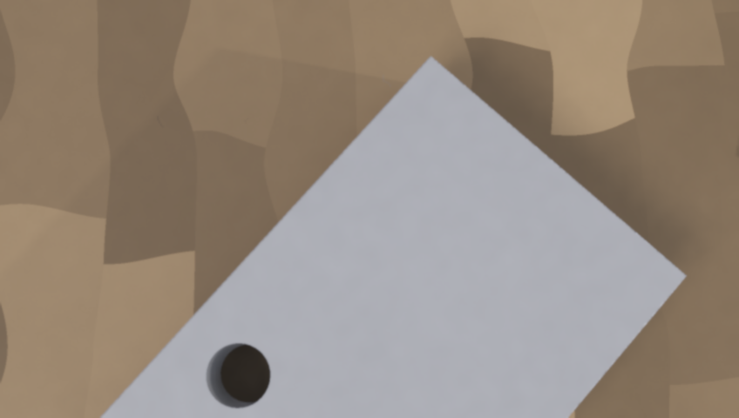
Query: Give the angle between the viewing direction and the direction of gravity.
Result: 9°.
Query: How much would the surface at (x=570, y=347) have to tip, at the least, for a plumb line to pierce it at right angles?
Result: 0°.
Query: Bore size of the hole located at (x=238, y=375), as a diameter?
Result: 2.2 centimetres.
